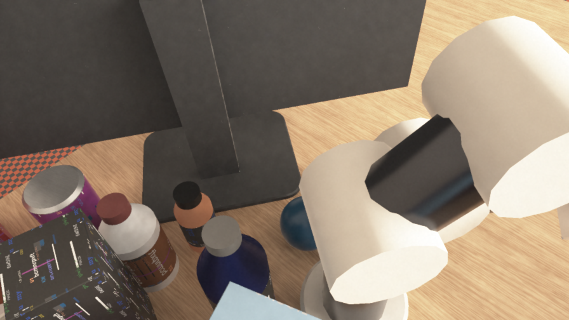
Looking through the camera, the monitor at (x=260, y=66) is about 0.500 meters away.
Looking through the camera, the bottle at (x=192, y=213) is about 0.473 meters away.
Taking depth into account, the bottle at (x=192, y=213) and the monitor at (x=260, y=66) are 0.187 meters apart.
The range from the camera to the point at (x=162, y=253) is 0.470 meters.
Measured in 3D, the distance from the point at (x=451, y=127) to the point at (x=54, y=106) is 0.432 meters.
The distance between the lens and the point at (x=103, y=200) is 0.418 meters.
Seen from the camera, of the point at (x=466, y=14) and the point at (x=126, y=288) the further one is the point at (x=466, y=14).
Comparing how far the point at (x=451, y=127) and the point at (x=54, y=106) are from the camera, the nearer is the point at (x=451, y=127).
